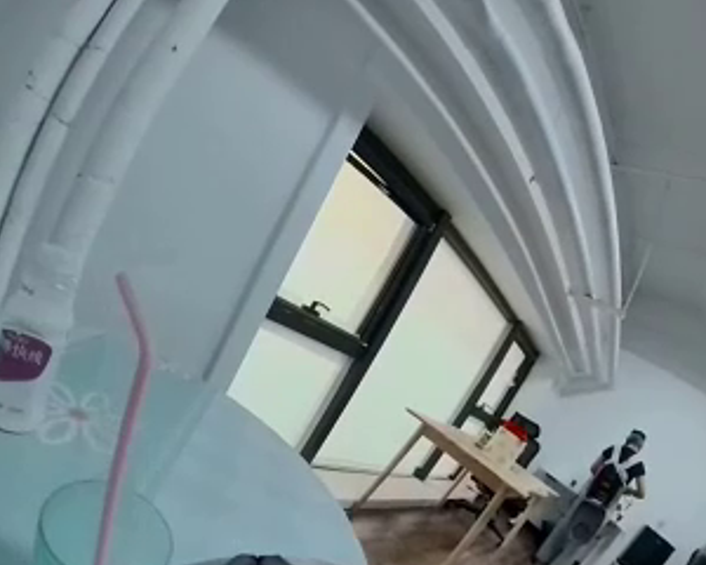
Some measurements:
### Hey, which is nearer the camera, the surface at column 88, row 363 or the surface at column 354, row 516?
[1] the surface at column 354, row 516
[2] the surface at column 88, row 363
2

### Give me the direct distance from the surface at column 142, row 189 to the surface at column 354, row 516.
[1] 3.28 meters
[2] 2.02 meters
2

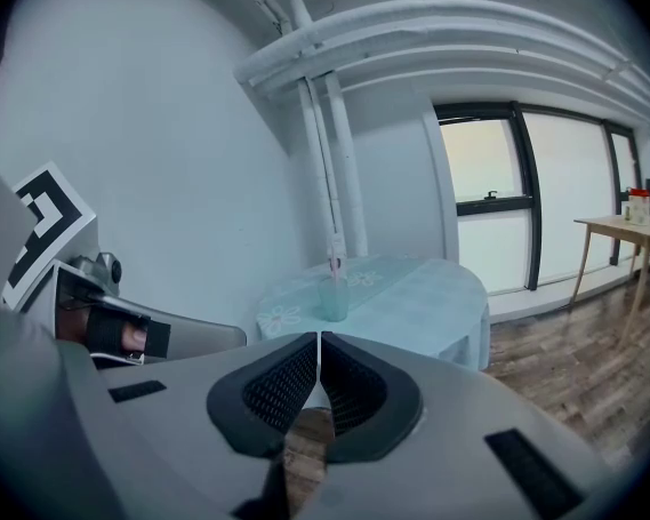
### Hey, which is nearer the camera, the surface at column 165, row 236 or the surface at column 331, row 143?
[1] the surface at column 165, row 236
[2] the surface at column 331, row 143
1

### Give me the direct distance from the surface at column 216, row 273 to the surface at column 331, row 143.
[1] 1.86 meters
[2] 1.03 meters
2

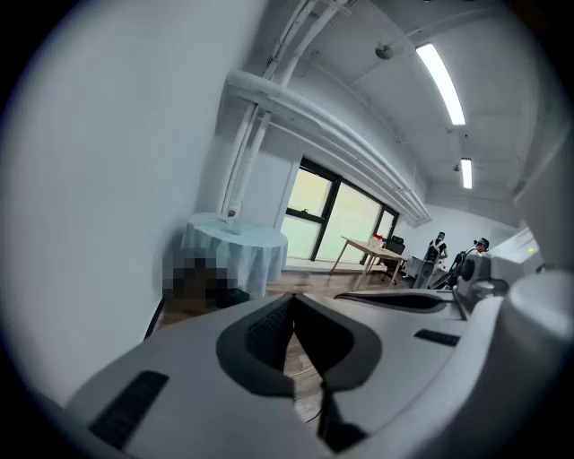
### Hey, which is nearer the camera, the surface at column 317, row 177 or the surface at column 183, row 146?
[1] the surface at column 183, row 146
[2] the surface at column 317, row 177
1

### Give me the direct distance from the surface at column 326, row 190 to the surface at column 296, row 240.
[1] 1.07 meters
[2] 0.53 meters
1

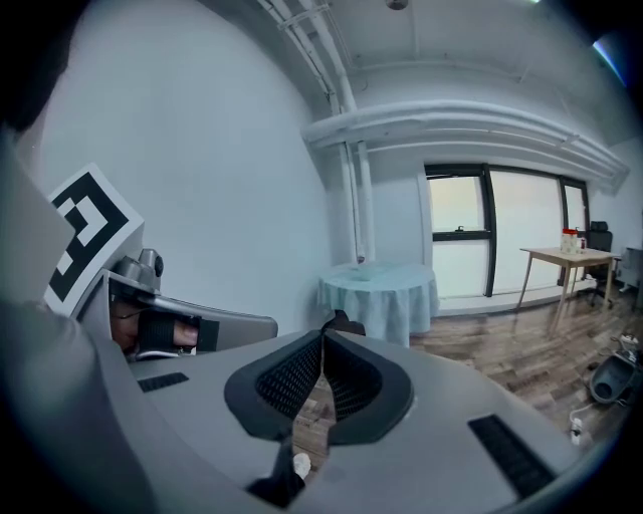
### Hey, which is nearer the camera, the surface at column 256, row 322 or the surface at column 359, row 116?
[1] the surface at column 256, row 322
[2] the surface at column 359, row 116
1

### Give me the direct distance from the surface at column 236, row 231 to the surface at column 295, row 159.
[1] 1.46 meters
[2] 4.23 meters
[3] 0.86 meters
[4] 2.49 meters
3

